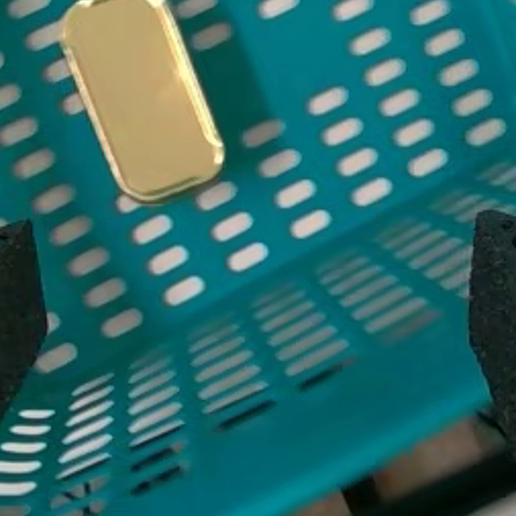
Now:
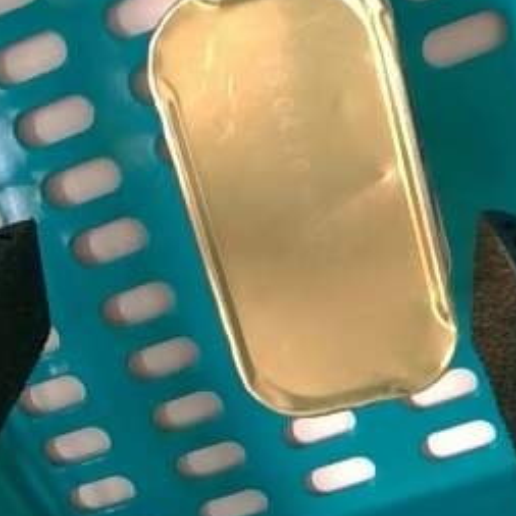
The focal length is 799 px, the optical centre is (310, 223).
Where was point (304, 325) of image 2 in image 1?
[146, 153]
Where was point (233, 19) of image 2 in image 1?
[97, 11]
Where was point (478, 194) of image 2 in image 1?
[232, 113]
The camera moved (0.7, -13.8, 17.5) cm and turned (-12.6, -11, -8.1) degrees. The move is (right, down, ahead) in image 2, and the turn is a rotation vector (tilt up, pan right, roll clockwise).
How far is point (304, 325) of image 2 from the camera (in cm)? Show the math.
In image 1: (146, 153)
Lens distortion: small
Corrected for the turn = (146, 153) rotated by (12.6, 11, 8.1) degrees = (322, -40)
Parallax in y = -40 − 325 = -365 px
Pixels from centre = -40 − 223 = -263 px
Depth = (focal length × move down − pixels from centre × move ahead) / parallax = (799 × (-13.8) − (-263) × 17.5) / (-365) = (-11026.2 − (-4602.5)) / (-365) = -6423.7 / (-365) = 17.6 cm
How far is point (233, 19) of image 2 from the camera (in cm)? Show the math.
In image 1: (97, 11)
Lens distortion: small
Corrected for the turn = (97, 11) rotated by (12.6, 11, 8.1) degrees = (290, -202)
Parallax in y = -202 − 19 = -221 px
Pixels from centre = -202 − 223 = -425 px
Depth = (focal length × move down − pixels from centre × move ahead) / parallax = (799 × (-13.8) − (-425) × 17.5) / (-221) = (-11026.2 − (-7437.5)) / (-221) = -3588.7 / (-221) = 16.2 cm
